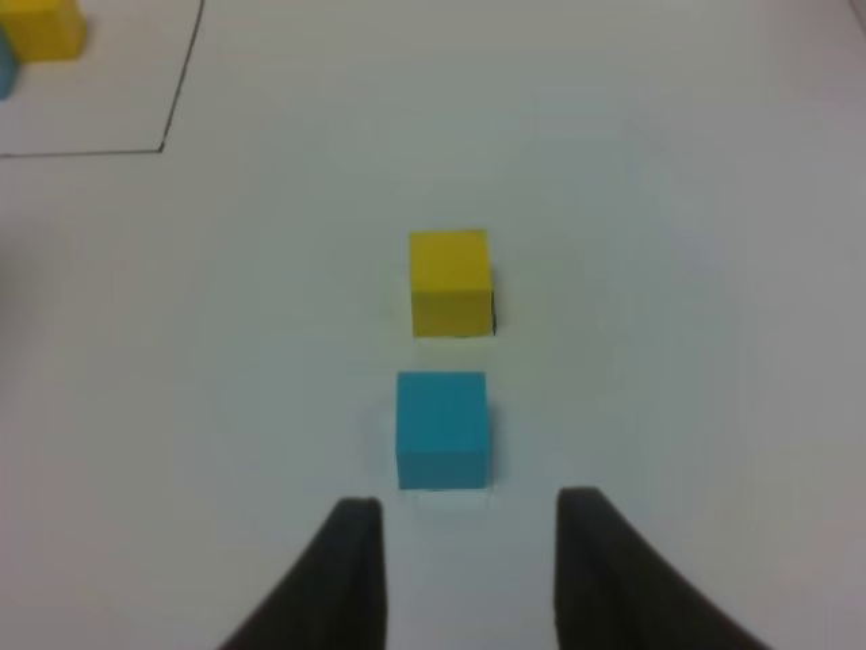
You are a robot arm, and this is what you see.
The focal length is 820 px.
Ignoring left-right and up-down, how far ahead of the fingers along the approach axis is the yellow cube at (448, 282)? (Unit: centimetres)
28.9cm from the fingertips.
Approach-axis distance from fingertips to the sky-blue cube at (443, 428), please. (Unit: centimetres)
About 21.9cm, forward only.
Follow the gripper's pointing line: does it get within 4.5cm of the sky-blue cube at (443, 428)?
no
